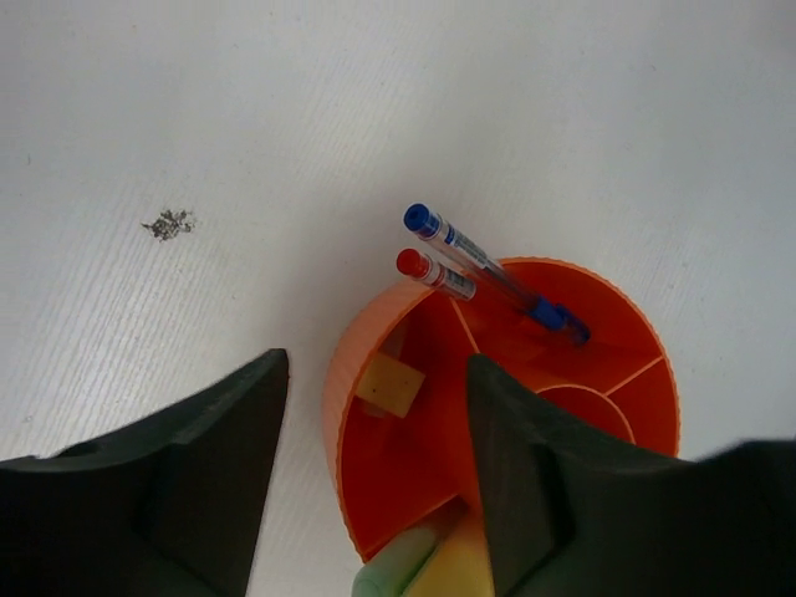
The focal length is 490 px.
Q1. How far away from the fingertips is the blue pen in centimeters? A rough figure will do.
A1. Roughly 5 centimetres.

